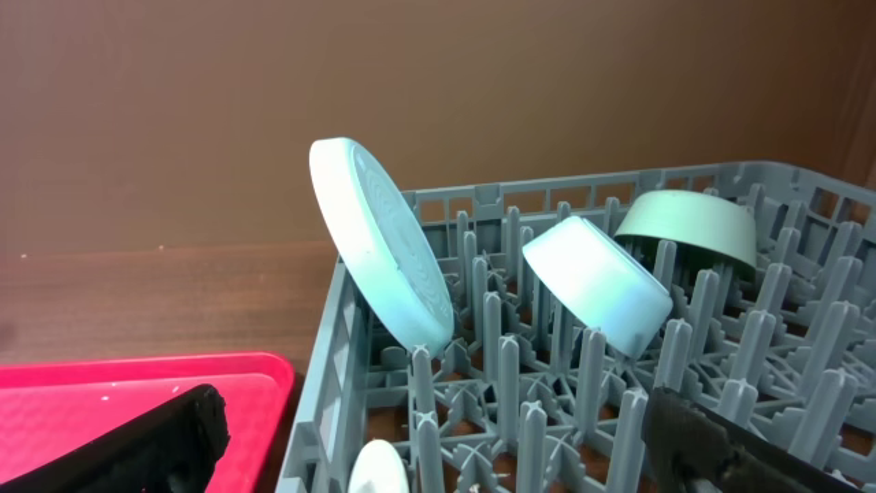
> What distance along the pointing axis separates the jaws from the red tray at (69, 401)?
approximately 8.2 inches
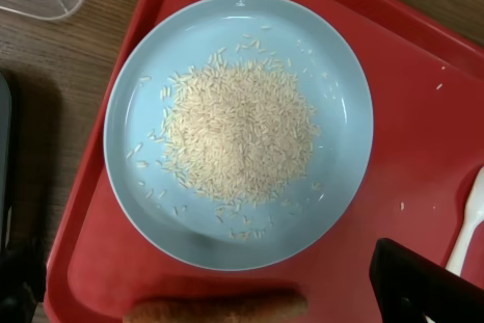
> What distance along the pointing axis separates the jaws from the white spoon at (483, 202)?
approximately 6.6 inches
